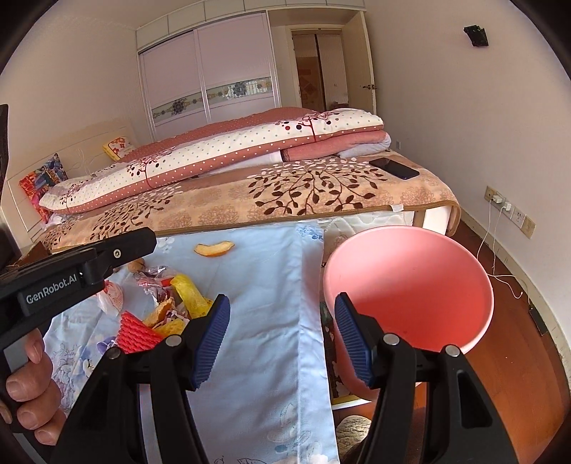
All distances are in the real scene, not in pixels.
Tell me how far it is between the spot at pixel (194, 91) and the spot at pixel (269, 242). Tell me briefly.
I'd say 274.0cm.

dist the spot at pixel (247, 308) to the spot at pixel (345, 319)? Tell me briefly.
Just about 18.9cm.

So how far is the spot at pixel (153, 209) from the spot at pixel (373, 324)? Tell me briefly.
About 66.3cm, straight-line.

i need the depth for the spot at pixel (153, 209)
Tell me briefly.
Maybe 57.4cm.

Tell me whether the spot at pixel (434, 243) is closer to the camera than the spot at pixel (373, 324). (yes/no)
No.

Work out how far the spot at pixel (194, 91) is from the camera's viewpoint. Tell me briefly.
207.7cm from the camera.

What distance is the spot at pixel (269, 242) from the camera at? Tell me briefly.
It's 36.9cm away.

